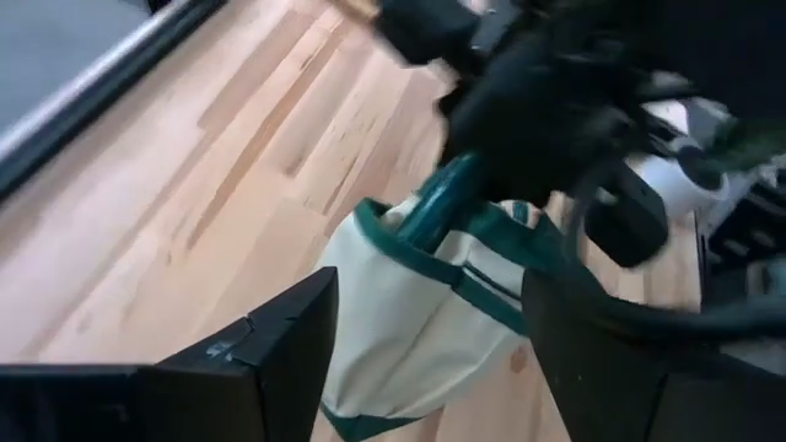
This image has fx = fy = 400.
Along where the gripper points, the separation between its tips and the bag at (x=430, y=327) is 74mm.
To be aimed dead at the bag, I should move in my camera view down.
